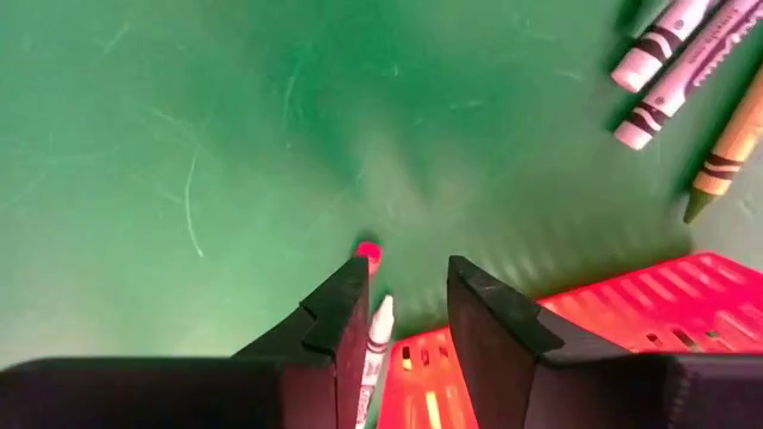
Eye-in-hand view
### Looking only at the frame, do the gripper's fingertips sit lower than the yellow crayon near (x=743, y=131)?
Yes.

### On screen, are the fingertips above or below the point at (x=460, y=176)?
In the photo, the fingertips are below the point at (x=460, y=176).

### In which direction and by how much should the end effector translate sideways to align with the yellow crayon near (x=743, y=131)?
Best guess: 9.8cm right.

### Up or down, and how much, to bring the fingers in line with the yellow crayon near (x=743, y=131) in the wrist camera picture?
Approximately 3.8cm up.

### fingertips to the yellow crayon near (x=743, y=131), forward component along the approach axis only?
1.9cm from the fingertips.

